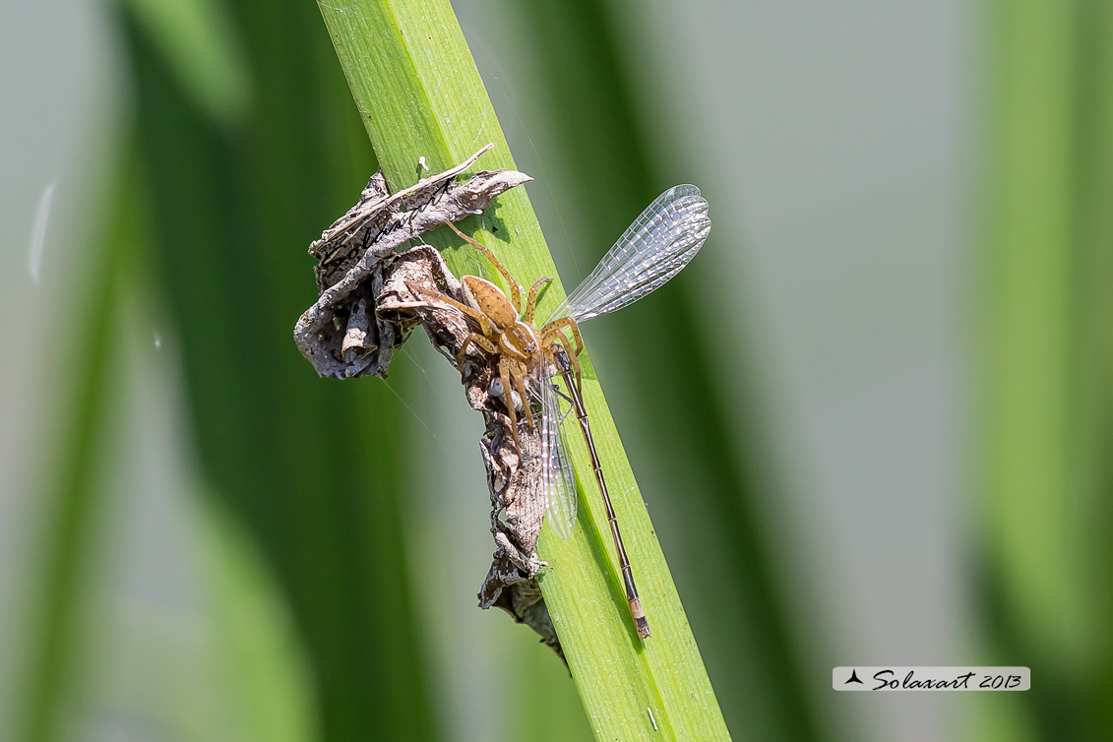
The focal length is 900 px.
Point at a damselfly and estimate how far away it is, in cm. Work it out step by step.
Position in the image: (564, 342)
Opposite edges: (551, 526), (664, 193)
Apparent size = √((664 − 551)² + (526 − 193)²) = 352 px
Real size ≈ 2.9 cm
Distance from the camera = focal length × real size ÷ apparent size = 900 × 2.9 ÷ 352 = 7.4 cm
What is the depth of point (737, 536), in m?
0.084
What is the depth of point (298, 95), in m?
0.079
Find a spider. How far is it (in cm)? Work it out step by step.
Position in the image: (511, 333)
Opposite edges: (447, 221), (531, 428)
Apparent size = √((531 − 447)² + (428 − 221)²) = 223 px
Real size ≈ 1.7 cm
Distance from the camera = focal length × real size ÷ apparent size = 900 × 1.7 ÷ 223 = 6.9 cm
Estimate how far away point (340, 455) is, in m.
0.084
